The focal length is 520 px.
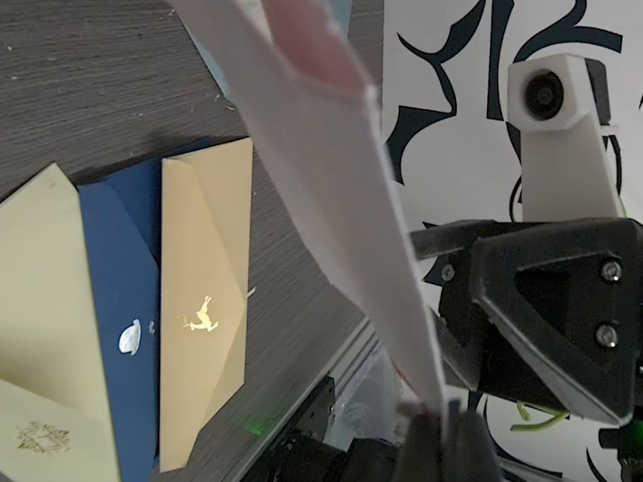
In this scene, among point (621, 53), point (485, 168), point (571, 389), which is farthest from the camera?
point (485, 168)

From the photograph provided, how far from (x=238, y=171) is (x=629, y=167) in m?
0.474

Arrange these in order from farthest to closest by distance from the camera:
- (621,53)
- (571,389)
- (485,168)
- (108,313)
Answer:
(485,168)
(621,53)
(108,313)
(571,389)

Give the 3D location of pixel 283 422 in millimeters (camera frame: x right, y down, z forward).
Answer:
(-33, 179, 628)

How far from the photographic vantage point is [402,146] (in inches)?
29.67

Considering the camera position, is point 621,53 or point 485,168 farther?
point 485,168

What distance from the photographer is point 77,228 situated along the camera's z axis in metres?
0.349

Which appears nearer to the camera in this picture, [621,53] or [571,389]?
[571,389]

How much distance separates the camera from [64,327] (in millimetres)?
360

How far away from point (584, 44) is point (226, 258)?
18.78 inches

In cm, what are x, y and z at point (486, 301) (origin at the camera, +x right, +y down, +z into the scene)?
(4.7, 1.6, 14.4)

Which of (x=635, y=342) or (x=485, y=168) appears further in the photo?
(x=485, y=168)

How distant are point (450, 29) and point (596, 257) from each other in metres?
0.556

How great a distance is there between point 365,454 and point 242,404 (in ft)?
0.431

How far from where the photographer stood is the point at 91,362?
38.3 centimetres

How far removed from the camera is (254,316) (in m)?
0.535

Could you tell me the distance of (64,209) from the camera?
33.9 cm

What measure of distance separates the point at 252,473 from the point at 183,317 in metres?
0.237

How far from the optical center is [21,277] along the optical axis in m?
0.329

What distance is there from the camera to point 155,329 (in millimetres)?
416

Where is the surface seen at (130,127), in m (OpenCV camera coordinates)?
(-0.119, -0.072, 0.364)

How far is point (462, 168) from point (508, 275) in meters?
0.596

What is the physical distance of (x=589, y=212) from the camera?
19.9 cm
